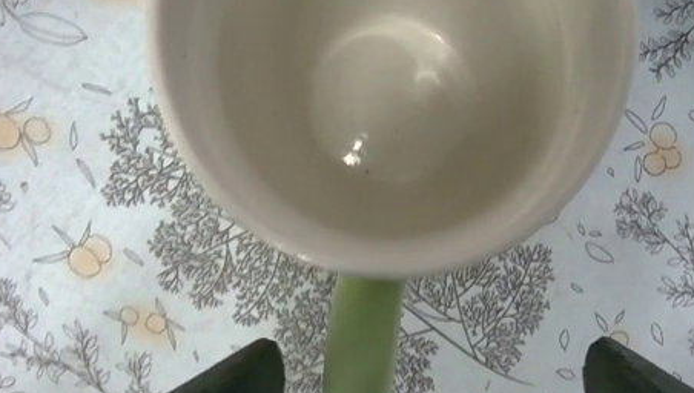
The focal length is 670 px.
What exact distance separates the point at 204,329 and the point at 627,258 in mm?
146

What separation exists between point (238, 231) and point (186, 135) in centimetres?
11.4

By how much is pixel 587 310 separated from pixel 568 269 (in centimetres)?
1.6

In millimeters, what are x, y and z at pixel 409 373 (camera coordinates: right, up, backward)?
(21, -61, -223)

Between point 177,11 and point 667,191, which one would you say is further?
point 667,191

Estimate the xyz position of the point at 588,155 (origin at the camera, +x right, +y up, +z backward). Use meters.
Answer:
(0.041, 0.007, -0.110)

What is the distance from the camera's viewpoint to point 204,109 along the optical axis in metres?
0.117

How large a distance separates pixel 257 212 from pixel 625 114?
0.153 metres

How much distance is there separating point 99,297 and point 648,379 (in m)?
0.182

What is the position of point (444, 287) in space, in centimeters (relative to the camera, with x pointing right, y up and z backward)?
(3.3, -3.1, -22.2)

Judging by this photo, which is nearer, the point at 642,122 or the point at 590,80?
the point at 590,80

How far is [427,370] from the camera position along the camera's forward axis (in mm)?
222

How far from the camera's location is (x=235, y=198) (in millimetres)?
113

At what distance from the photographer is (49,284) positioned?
0.230 m

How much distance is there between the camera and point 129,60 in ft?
0.747

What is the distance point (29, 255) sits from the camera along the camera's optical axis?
23.0cm

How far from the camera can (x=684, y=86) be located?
21.6 centimetres

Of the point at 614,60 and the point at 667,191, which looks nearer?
the point at 614,60

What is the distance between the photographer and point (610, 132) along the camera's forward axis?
110 mm

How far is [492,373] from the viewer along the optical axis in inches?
8.69

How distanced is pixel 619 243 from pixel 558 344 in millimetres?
41
